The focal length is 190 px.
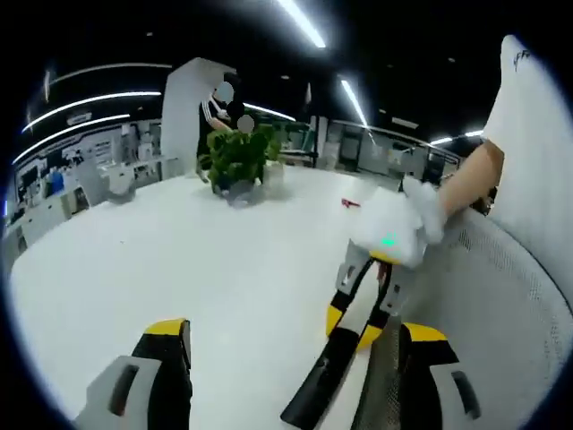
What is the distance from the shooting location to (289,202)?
865 mm

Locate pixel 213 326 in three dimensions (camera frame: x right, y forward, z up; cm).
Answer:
(-12.9, 24.7, -14.9)

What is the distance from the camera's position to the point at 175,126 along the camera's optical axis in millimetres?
2208

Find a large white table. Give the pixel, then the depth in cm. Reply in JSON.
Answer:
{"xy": [179, 260], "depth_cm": 38.2}

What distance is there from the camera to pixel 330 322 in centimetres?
24.8

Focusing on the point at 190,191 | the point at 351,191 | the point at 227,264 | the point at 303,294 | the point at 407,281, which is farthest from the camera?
the point at 351,191

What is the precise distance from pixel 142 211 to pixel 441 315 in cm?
106.2

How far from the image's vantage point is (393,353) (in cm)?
21.4

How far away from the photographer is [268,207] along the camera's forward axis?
0.766 metres

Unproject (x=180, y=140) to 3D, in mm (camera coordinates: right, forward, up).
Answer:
(-1822, 2318, 1418)

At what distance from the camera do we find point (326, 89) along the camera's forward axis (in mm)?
2709

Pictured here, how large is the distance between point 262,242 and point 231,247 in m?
0.088

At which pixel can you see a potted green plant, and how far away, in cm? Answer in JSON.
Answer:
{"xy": [237, 161], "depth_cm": 69.3}

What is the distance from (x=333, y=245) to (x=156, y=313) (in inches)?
18.29

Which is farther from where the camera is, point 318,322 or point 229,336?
point 318,322

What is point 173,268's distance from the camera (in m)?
0.352

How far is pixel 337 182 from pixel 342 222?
0.900 metres

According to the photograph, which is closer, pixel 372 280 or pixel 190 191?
pixel 372 280

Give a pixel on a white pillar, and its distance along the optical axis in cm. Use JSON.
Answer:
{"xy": [183, 112], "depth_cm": 212.6}

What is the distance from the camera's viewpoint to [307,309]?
1.008 feet
